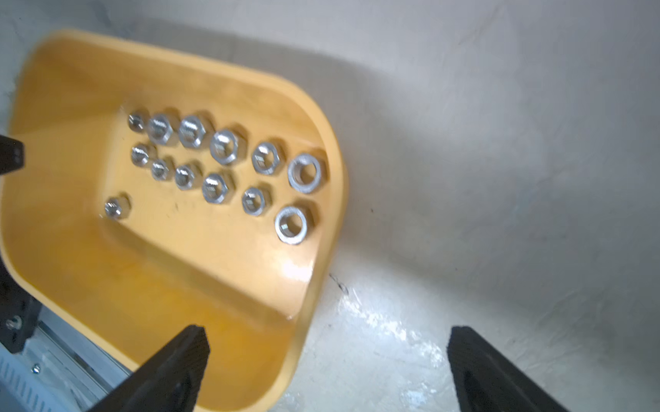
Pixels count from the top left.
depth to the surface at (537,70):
145 millimetres
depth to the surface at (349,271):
179 millimetres
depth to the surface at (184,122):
204 millimetres
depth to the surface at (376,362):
176 millimetres
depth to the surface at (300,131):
182 millimetres
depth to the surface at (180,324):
186 millimetres
